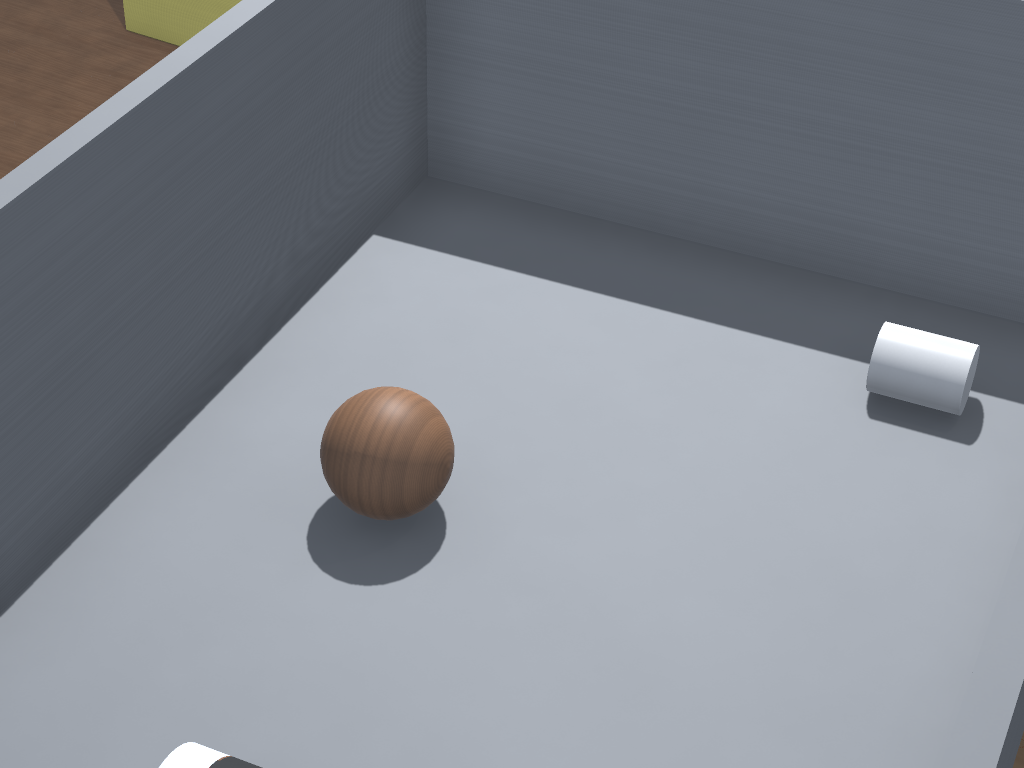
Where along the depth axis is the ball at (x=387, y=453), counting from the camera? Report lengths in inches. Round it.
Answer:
Approx. 29 in
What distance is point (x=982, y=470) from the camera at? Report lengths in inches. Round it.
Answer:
Approx. 32 in
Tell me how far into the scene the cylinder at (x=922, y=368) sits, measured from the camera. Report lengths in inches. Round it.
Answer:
Approx. 33 in
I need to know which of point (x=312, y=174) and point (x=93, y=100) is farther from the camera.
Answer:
Point (x=93, y=100)
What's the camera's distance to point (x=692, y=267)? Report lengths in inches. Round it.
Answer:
Approx. 37 in
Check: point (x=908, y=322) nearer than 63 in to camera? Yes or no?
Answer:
Yes
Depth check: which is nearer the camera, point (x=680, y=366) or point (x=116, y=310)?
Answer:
Point (x=116, y=310)
